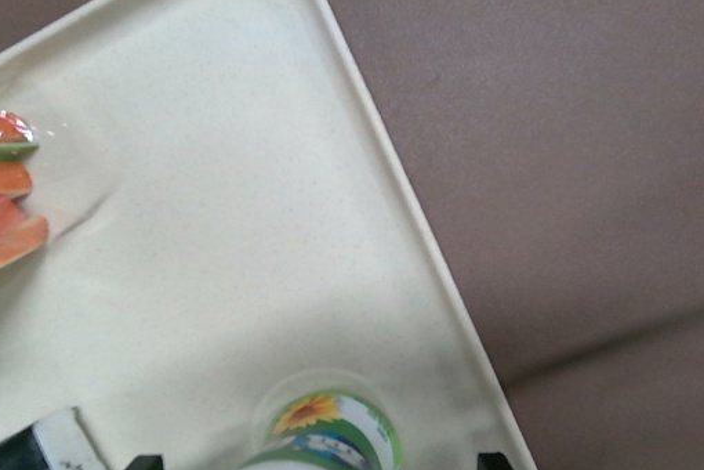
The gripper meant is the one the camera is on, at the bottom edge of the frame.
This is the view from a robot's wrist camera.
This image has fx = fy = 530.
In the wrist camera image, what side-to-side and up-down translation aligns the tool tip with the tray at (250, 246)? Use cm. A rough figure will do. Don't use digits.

three centimetres to the left / six centimetres up

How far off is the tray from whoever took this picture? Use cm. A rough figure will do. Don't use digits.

nineteen centimetres

